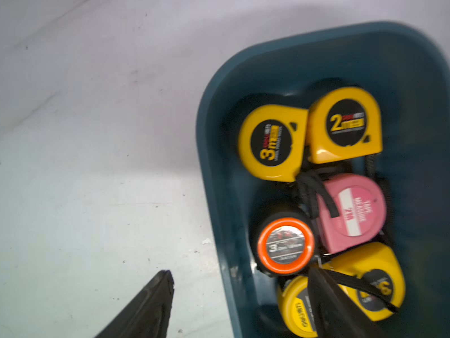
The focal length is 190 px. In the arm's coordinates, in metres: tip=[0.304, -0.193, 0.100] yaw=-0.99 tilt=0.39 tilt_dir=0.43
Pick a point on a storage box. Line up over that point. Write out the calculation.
Storage box: at (423, 146)
Spot straight below the gripper: (229, 254)
Offset right in the image ≈ 0.143 m
Offset up in the image ≈ 0.061 m
Image right, in the arm's axes = (cos(yaw), sin(yaw)) = (cos(-0.99), sin(-0.99)) = (0.549, -0.836)
Image up, in the arm's axes = (-sin(yaw), cos(yaw)) = (0.836, 0.549)
Move = offset right · image right + offset up · image up = 0.143 · (0.549, -0.836) + 0.061 · (0.836, 0.549) = (0.130, -0.086) m
New position = tip + move = (0.304, -0.193) + (0.130, -0.086) = (0.434, -0.279) m
Length of the move = √(0.130² + (-0.086)²) = 0.156 m
Lined up before the move (within 0.02 m)? 0.156 ≥ 0.02, so no
